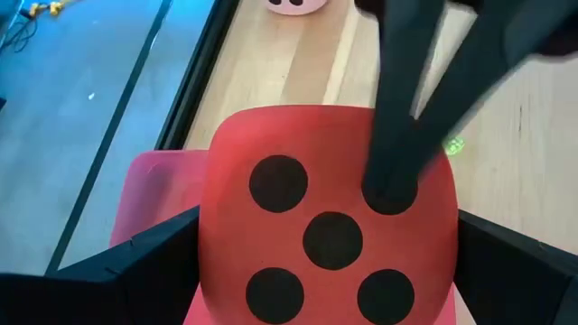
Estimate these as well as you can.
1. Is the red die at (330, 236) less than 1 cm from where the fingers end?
No
